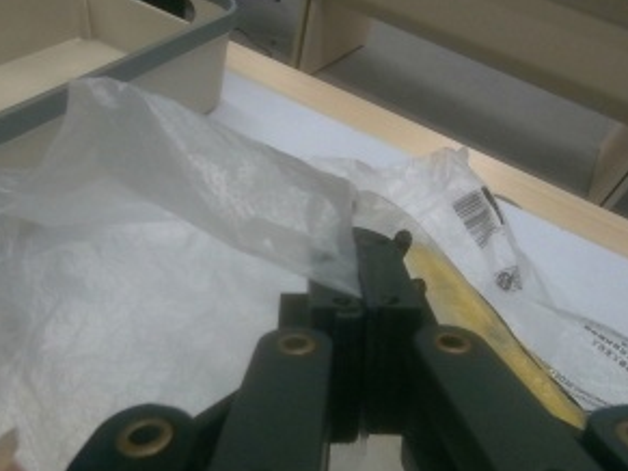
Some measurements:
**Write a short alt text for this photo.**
A robot gripper holds up the edge of a clear plastic bag over a table, with a bin behind it.

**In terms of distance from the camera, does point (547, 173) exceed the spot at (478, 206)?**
yes

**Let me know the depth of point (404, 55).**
2.302 m

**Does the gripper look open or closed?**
Closed, pinching some plastic

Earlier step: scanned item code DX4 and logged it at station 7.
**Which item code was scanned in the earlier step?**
DX4

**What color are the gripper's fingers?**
The gripper's fingers are black.

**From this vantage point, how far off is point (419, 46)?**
2.406 m

